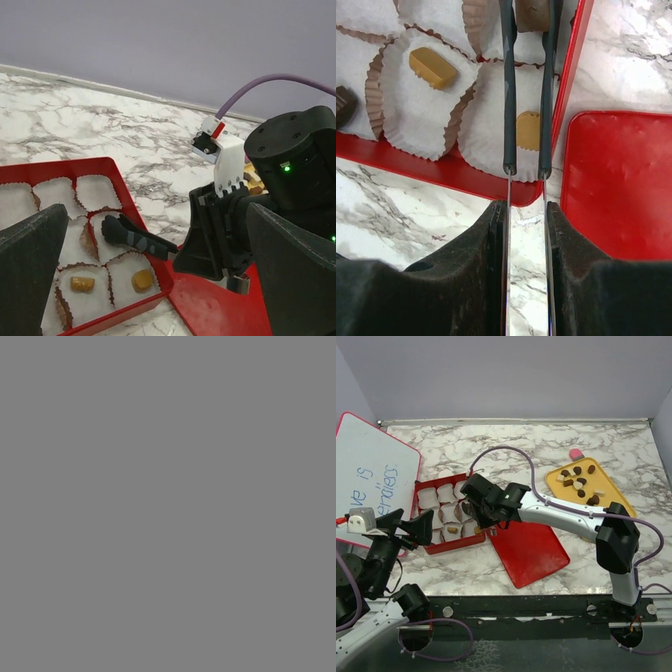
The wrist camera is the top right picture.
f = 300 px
the box @ (380, 143) distance from lens ... 24.1 centimetres
the box @ (380, 143) left/right of gripper ... left
